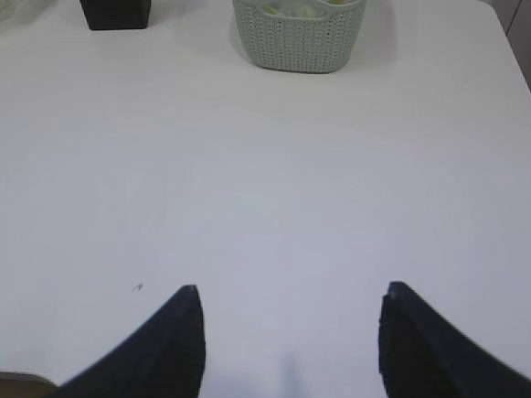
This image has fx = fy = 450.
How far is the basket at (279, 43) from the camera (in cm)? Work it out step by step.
Real size ≈ 13.1 cm
Opposite edges: (240, 36), (355, 36)
Apparent size = 355 − 240 = 115 px
Distance = focal length × real size ÷ apparent size = 450 × 13.1 ÷ 115 = 51.3 cm
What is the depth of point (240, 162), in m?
0.447
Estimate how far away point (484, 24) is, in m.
0.615
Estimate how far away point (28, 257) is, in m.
0.375
